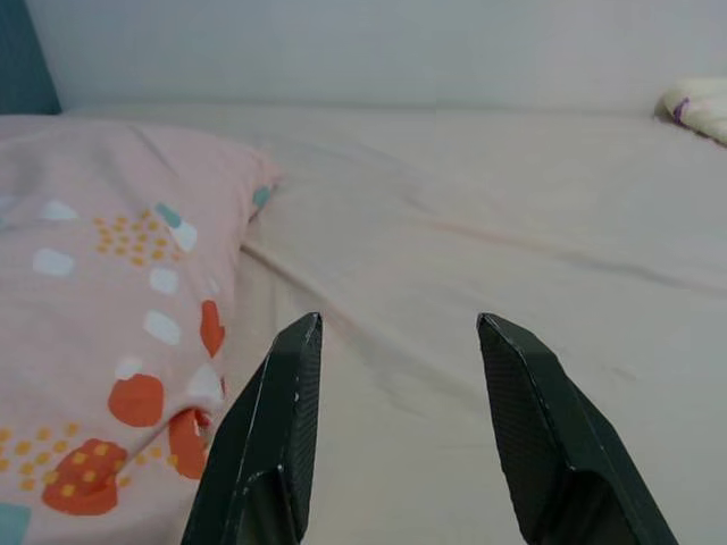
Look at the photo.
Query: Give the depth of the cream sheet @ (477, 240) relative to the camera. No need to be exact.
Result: 569mm
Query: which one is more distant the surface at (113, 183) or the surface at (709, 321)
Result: The surface at (709, 321)
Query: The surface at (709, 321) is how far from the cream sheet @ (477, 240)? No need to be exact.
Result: 248mm
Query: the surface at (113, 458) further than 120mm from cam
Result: Yes
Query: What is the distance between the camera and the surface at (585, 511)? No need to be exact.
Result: 70mm
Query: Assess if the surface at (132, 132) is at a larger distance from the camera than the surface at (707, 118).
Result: No
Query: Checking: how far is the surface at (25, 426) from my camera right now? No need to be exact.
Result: 213mm
